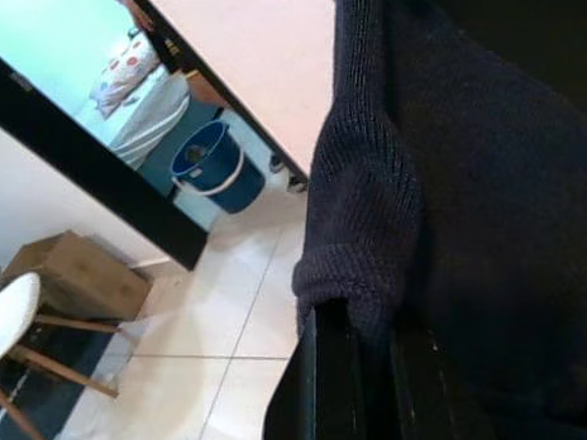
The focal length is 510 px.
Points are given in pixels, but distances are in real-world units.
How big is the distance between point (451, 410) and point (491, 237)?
2.42 inches

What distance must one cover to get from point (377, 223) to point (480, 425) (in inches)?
1.45

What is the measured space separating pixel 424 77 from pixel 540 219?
0.148 ft

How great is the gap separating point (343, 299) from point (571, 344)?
0.079 m

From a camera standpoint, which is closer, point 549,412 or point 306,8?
point 549,412

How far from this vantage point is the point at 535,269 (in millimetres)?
124

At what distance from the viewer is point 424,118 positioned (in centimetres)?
12.4

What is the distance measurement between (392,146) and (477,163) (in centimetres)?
3.6

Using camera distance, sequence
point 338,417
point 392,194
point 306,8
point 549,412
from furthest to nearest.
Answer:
point 306,8 → point 549,412 → point 392,194 → point 338,417

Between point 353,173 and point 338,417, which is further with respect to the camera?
point 353,173

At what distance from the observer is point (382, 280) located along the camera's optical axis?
83 millimetres

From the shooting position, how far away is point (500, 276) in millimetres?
122

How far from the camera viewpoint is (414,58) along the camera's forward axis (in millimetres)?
127

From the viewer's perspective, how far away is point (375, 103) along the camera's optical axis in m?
0.102

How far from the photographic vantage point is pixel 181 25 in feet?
3.024

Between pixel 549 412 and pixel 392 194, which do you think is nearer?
pixel 392 194

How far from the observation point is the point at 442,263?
0.386 feet

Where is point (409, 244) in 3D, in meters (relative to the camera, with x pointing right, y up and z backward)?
(0.021, -0.005, -0.093)

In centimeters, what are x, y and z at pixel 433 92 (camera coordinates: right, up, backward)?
(3.4, 3.1, -12.6)

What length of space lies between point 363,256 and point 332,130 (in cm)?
2.9

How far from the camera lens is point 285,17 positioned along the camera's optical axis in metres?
0.851

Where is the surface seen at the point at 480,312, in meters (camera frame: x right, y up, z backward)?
(0.045, -0.022, -0.121)

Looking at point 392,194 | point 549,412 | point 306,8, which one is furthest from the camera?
point 306,8
